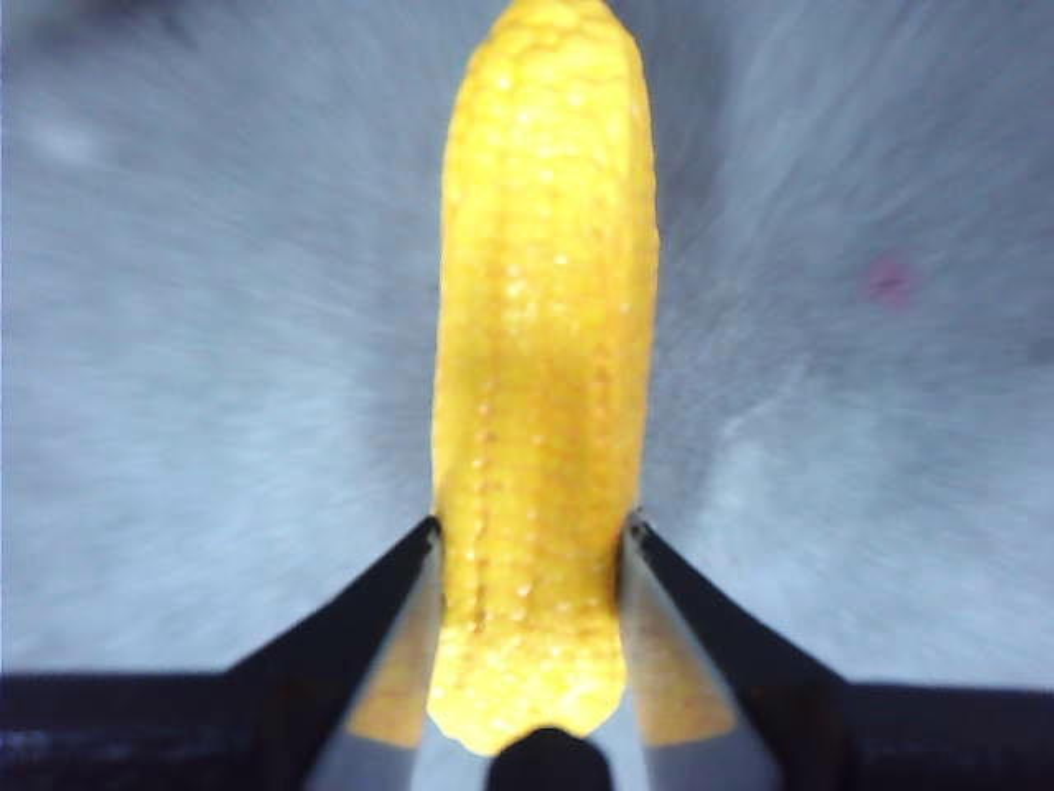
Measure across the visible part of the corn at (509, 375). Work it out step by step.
Real span ≈ 3.5 cm
Edges: (436, 372), (645, 381)
Span in pixels = √((645 - 436)² + (381 - 372)²) = 209 px
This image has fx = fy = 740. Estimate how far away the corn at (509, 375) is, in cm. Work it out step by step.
Distance = focal length · real span / span in pixels = 740 · 3.5 / 209 = 12.4 cm
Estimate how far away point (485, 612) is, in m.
0.120
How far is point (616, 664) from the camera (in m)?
0.123
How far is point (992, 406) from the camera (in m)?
0.163
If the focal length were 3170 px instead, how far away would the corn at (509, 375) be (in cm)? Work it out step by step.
Distance = focal length · real span / span in pixels = 3170 · 3.5 / 209 = 53.1 cm
